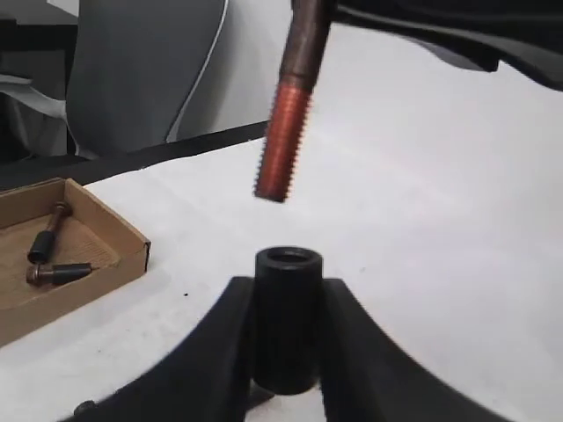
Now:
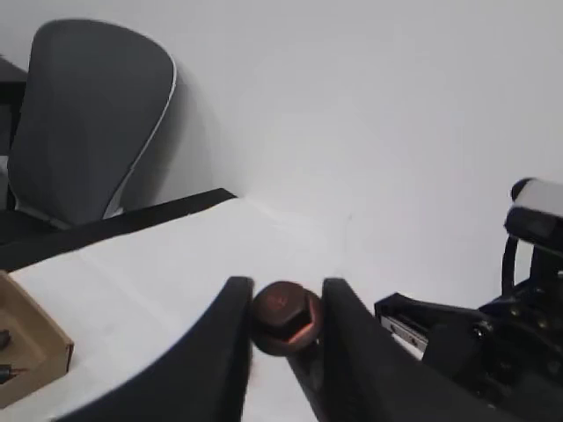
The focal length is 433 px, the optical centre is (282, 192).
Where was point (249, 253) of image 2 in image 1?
[314, 175]
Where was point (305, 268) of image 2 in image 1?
[374, 190]
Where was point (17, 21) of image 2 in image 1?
out of view
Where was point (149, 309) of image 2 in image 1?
[219, 222]
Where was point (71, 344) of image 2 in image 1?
[148, 242]
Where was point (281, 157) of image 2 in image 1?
[344, 77]
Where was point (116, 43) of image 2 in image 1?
out of view
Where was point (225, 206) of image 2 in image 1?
hidden
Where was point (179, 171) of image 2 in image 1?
[234, 105]
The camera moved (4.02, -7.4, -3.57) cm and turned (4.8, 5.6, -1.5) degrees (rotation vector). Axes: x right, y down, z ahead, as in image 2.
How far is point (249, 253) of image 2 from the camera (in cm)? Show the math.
Same point in image 1: (314, 175)
Lens distortion: small
Corrected for the turn = (314, 175) rotated by (-4.8, -5.6, 1.5) degrees = (272, 212)
Parallax in y = 212 - 253 = -41 px
Pixels from centre = 212 - 192 = 20 px
Depth = (focal length · move down - pixels from centre · move ahead) / parallax = (433 · (-7.4) - 20 · (-3.57)) / (-41) = (-3204.2 - (-71.4)) / (-41) = -3132.8 / (-41) = 76.4 cm
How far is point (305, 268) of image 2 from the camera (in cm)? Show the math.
Same point in image 1: (374, 190)
Lens distortion: small
Corrected for the turn = (374, 190) rotated by (-4.8, -5.6, 1.5) degrees = (330, 228)
Parallax in y = 228 - 268 = -40 px
Pixels from centre = 228 - 192 = 36 px
Depth = (focal length · move down - pixels from centre · move ahead) / parallax = (433 · (-7.4) - 36 · (-3.57)) / (-40) = (-3204.2 - (-128.52)) / (-40) = -3075.68 / (-40) = 76.9 cm
